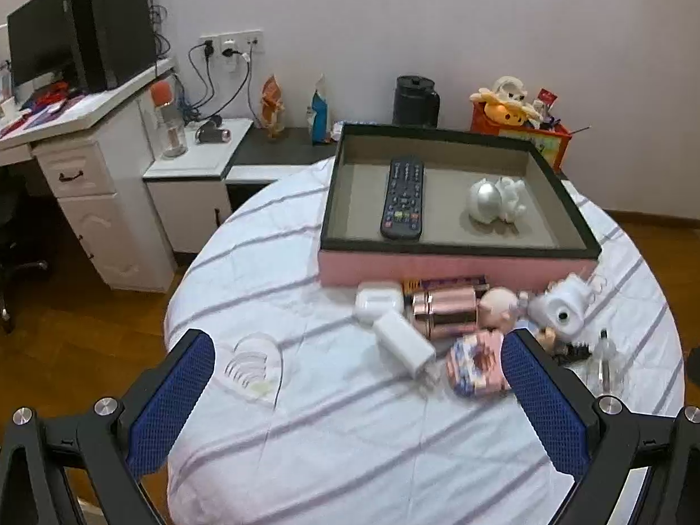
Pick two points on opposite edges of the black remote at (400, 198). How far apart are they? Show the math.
Physical size ~ 4.6 cm
Edges: (384, 198), (423, 199)
Size in pixels = sqrt((423 - 384)**2 + (199 - 198)**2) = 39 px
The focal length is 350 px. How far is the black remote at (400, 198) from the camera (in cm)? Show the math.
Distance = focal length * physical size / size in pixels = 350 * 4.6 / 39 = 41.3 cm
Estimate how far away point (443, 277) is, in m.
0.31
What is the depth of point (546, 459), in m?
0.19
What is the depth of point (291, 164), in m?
1.07
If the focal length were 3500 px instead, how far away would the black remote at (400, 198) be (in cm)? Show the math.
Distance = focal length * physical size / size in pixels = 3500 * 4.6 / 39 = 412.8 cm
